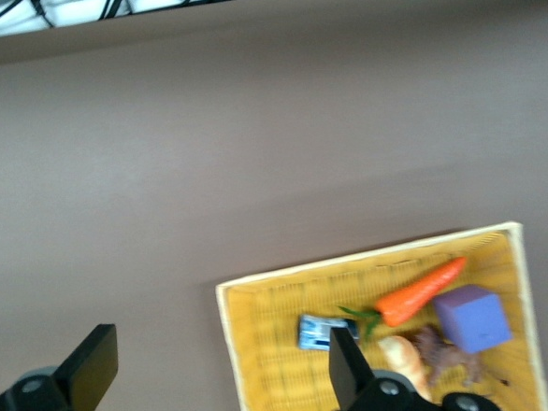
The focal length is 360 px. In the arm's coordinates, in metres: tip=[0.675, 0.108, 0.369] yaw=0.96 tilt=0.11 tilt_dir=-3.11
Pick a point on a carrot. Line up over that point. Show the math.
Carrot: at (396, 306)
Where the gripper would land: (258, 237)
Offset right in the image: about 0.186 m
Offset up in the image: about -0.091 m
Image right, in the arm's axes = (cos(yaw), sin(yaw)) = (cos(0.96), sin(0.96)) = (0.574, 0.819)
Image up, in the arm's axes = (-sin(yaw), cos(yaw)) = (-0.819, 0.574)
Move = offset right * image right + offset up * image up = 0.186 * (0.574, 0.819) + (-0.091) * (-0.819, 0.574) = (0.181, 0.100) m
Target = tip + move = (0.675, 0.108) + (0.181, 0.100) = (0.856, 0.208) m
Length of the move = sqrt(0.181^2 + 0.100^2) = 0.207 m
Lined up before moving (within 0.02 m)? 0.207 >= 0.02, so no
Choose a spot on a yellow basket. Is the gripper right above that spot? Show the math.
Yellow basket: at (282, 379)
Where the gripper would land: (258, 237)
Offset right in the image: about 0.033 m
Offset up in the image: about -0.210 m
Image right, in the arm's axes = (cos(yaw), sin(yaw)) = (cos(0.96), sin(0.96)) = (0.574, 0.819)
Image up, in the arm's axes = (-sin(yaw), cos(yaw)) = (-0.819, 0.574)
Move = offset right * image right + offset up * image up = 0.033 * (0.574, 0.819) + (-0.210) * (-0.819, 0.574) = (0.191, -0.094) m
Target = tip + move = (0.675, 0.108) + (0.191, -0.094) = (0.866, 0.014) m
Length of the move = sqrt(0.191^2 + (-0.094)^2) = 0.213 m
Lined up (within 0.02 m)? 0.213 >= 0.02, so no
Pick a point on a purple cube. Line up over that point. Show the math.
Purple cube: at (469, 311)
Where the gripper would land: (258, 237)
Offset right in the image: about 0.268 m
Offset up in the image: about -0.090 m
Image right, in the arm's axes = (cos(yaw), sin(yaw)) = (cos(0.96), sin(0.96)) = (0.574, 0.819)
Image up, in the arm's axes = (-sin(yaw), cos(yaw)) = (-0.819, 0.574)
Move = offset right * image right + offset up * image up = 0.268 * (0.574, 0.819) + (-0.090) * (-0.819, 0.574) = (0.228, 0.168) m
Target = tip + move = (0.675, 0.108) + (0.228, 0.168) = (0.903, 0.276) m
Length of the move = sqrt(0.228^2 + 0.168^2) = 0.283 m
Lined up before moving (within 0.02 m)? 0.283 >= 0.02, so no
